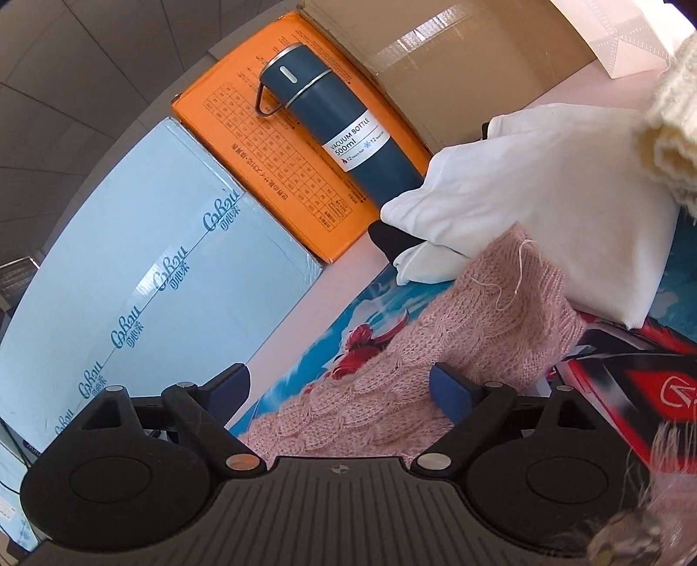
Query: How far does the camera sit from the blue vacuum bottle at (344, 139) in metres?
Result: Roughly 0.297 m from the viewpoint.
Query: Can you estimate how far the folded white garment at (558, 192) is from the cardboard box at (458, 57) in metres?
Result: Estimated: 0.257 m.
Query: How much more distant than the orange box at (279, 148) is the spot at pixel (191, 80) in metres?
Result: by 2.618 m
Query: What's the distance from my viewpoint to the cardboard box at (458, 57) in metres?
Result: Roughly 0.289 m.
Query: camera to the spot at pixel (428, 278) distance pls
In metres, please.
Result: Roughly 0.220 m.
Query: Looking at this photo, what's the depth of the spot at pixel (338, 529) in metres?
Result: 0.041 m.
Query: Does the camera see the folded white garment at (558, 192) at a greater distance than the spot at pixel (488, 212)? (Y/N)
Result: N
